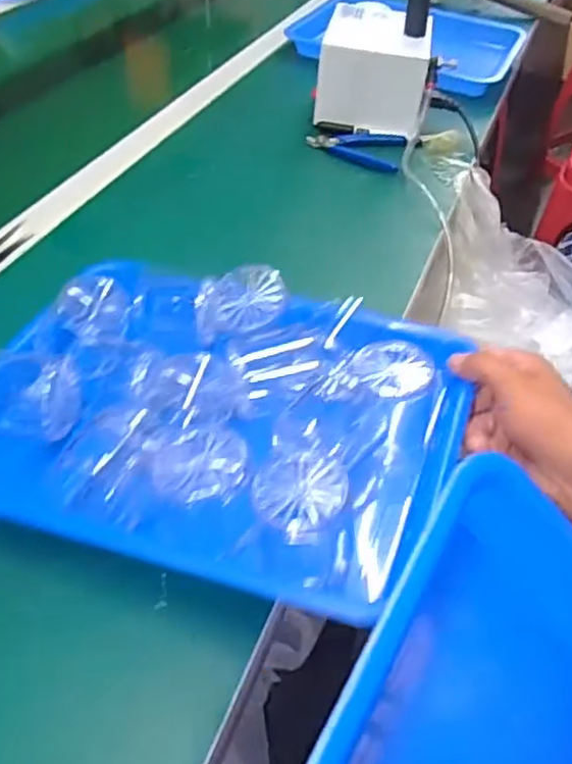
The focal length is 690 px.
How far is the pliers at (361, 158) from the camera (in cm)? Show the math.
Edges: (306, 139), (404, 147)
Physical span across the view ≈ 11.9 cm
Span in the image = √((404 − 306)² + (147 − 139)²) = 98 px
Depth = focal length × physical span ÷ span in the image = 690 × 11.9 ÷ 98 = 83.8 cm
